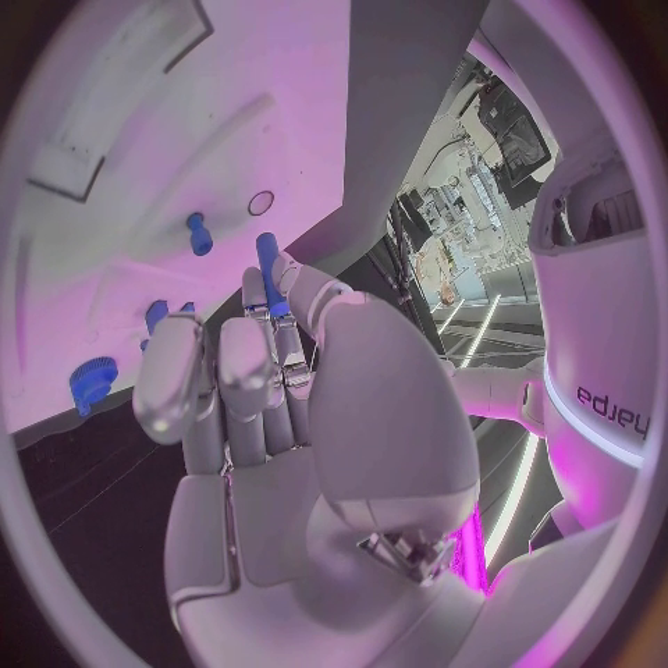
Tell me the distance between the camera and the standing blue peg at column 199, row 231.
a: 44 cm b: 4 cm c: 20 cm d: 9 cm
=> d: 9 cm
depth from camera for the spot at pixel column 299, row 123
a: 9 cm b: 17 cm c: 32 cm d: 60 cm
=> a: 9 cm
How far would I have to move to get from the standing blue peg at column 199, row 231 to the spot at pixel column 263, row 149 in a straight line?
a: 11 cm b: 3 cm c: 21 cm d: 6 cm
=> d: 6 cm
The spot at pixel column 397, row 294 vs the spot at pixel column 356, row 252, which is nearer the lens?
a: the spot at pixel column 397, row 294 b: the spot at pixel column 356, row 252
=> b: the spot at pixel column 356, row 252
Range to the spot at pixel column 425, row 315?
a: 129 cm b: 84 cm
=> a: 129 cm
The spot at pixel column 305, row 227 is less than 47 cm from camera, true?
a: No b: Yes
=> b: Yes
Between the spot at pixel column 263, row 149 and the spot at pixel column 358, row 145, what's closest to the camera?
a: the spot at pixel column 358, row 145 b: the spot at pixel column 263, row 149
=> b: the spot at pixel column 263, row 149
